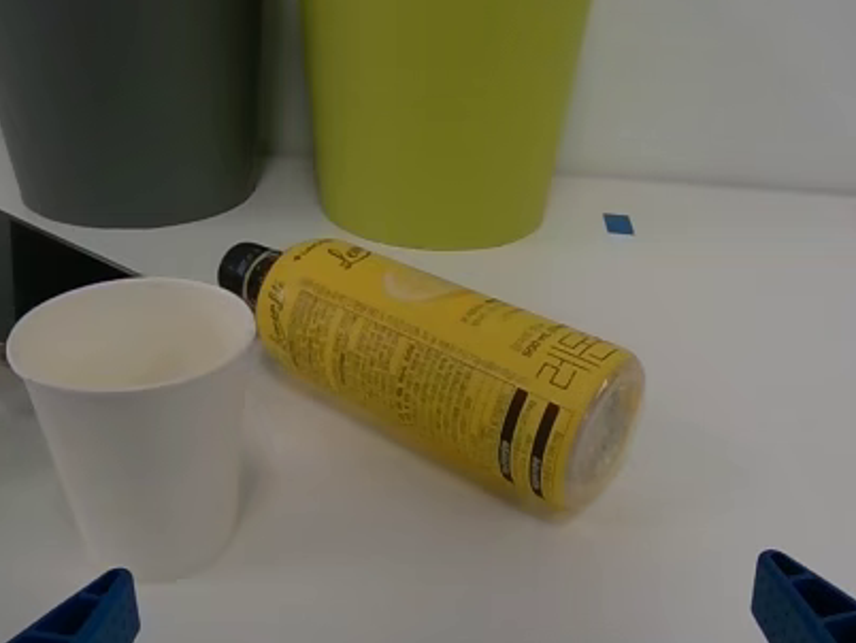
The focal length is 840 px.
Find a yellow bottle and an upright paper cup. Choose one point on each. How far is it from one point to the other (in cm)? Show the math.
Yellow bottle: at (439, 373), depth ≈ 31.2 cm
Upright paper cup: at (137, 416), depth ≈ 23.4 cm
Gap in the image plane ≈ 8.5 cm
Depth gap = 31.2 - 23.4 = 7.8 cm
Distance = sqrt(gap in the image plane^2 + depth gap^2) = sqrt(8.5^2 + 7.8^2) = 11.5 cm
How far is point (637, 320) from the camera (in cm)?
46.8
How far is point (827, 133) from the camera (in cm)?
66.7
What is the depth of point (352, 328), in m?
0.337
